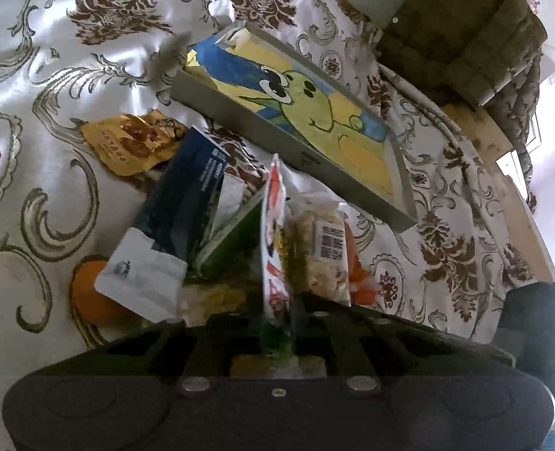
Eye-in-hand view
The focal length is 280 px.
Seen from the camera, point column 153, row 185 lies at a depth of 6.9 in.
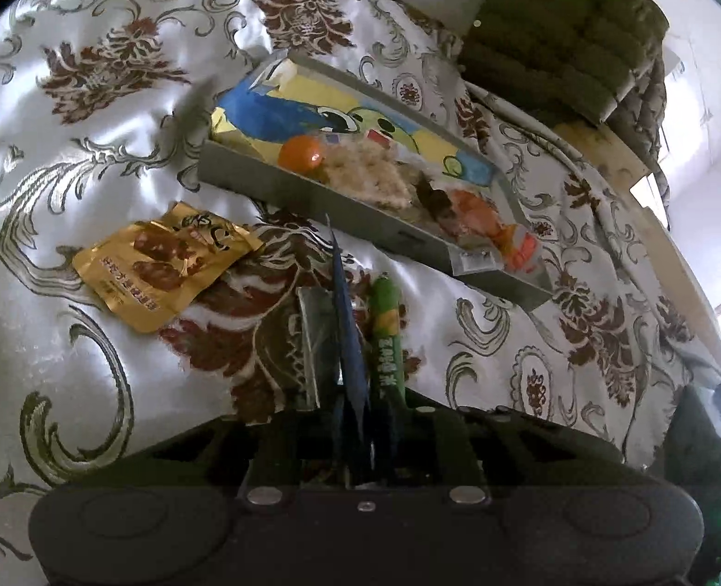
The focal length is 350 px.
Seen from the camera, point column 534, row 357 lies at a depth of 10.4 in.
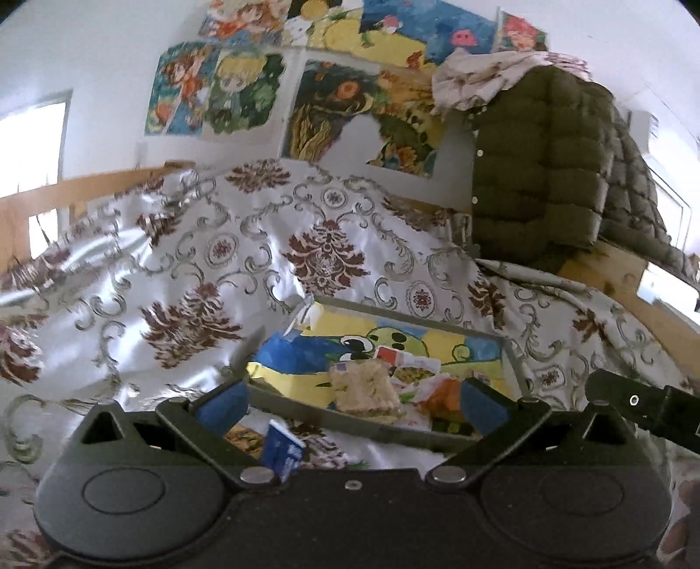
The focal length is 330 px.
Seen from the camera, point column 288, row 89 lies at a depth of 36.1 in.
